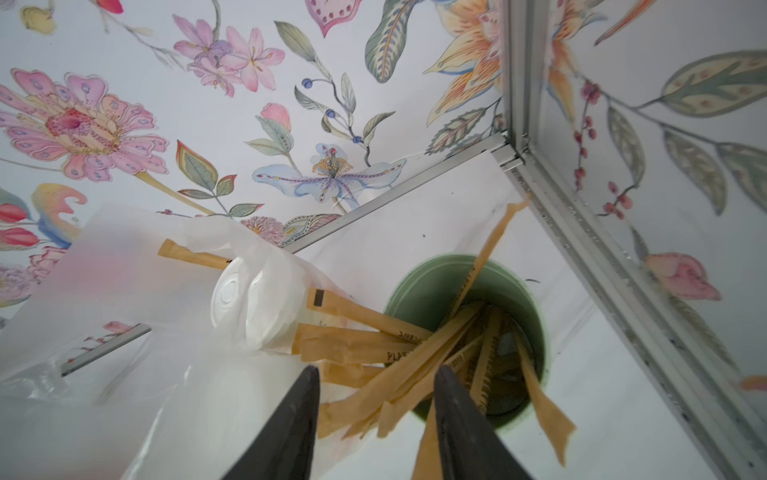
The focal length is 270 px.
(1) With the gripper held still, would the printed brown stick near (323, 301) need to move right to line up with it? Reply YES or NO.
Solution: YES
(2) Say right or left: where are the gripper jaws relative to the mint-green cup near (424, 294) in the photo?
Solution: left
